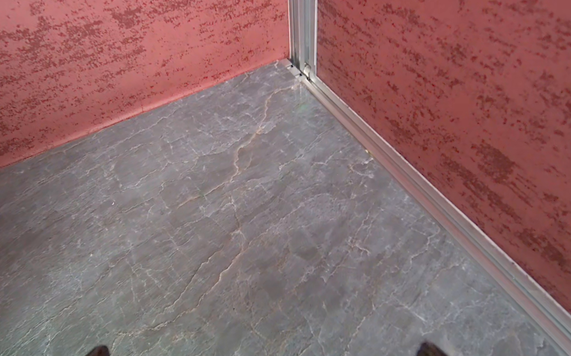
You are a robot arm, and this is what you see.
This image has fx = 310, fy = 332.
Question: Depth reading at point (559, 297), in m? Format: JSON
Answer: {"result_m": 0.303}

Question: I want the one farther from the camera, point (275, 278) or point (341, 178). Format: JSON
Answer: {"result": "point (341, 178)"}

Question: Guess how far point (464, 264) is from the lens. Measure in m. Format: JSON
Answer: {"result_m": 0.282}

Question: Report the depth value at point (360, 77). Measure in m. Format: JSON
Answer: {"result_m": 0.450}

